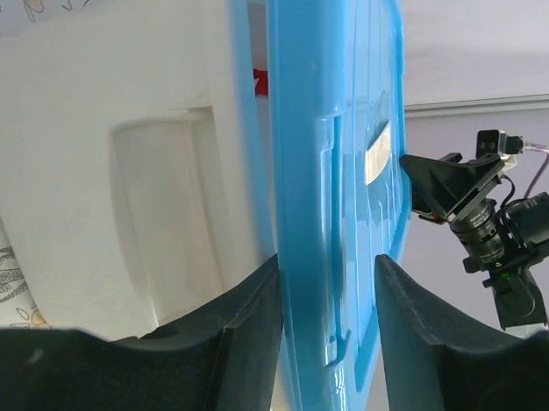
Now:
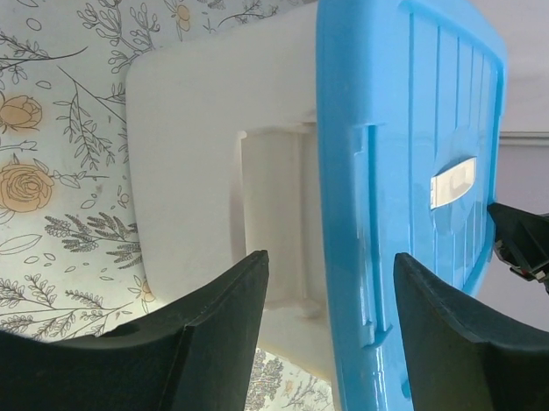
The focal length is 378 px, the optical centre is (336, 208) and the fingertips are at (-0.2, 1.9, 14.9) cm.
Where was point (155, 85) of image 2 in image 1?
[3, 78]
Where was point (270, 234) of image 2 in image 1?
[168, 240]
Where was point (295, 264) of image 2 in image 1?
[204, 266]
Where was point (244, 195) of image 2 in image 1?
[132, 199]
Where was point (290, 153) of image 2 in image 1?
[181, 145]
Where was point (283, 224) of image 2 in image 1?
[184, 225]
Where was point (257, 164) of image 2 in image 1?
[143, 160]
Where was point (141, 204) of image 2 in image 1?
[13, 223]
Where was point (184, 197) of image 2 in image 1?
[64, 209]
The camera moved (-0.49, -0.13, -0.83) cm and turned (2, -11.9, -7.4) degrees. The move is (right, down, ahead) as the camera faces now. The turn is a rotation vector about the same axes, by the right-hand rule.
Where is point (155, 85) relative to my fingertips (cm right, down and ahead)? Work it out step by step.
Same point in image 1: (3, 78)
Lens distortion: small, but the parallax is too slight for a reliable depth
Depth by eye ~ 21.9 cm
Right of the camera = (x - centre x) * depth / focal length = (155 - 336) * 21.9 / 378 = -10.5 cm
Down from the camera = (y - centre y) * depth / focal length = (85 - 208) * 21.9 / 378 = -7.1 cm
Offset = (right, down, depth) - fingertips = (-10.5, -7.1, 21.9) - (-0.2, 1.9, 14.9) = (-10.3, -9.0, 7.0) cm
Between the fingers? no
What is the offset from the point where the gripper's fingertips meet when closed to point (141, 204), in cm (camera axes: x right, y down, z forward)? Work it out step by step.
Same point in image 1: (13, 223)
Lens distortion: too large to triangulate
Depth by eye ~ 25.1 cm
Right of the camera ~ -13.1 cm
Down from the camera ~ -0.2 cm
Offset = (right, down, depth) - fingertips = (-13.1, -0.2, 25.1) - (-0.2, 1.9, 14.9) = (-12.9, -2.1, 10.2) cm
Between the fingers? no
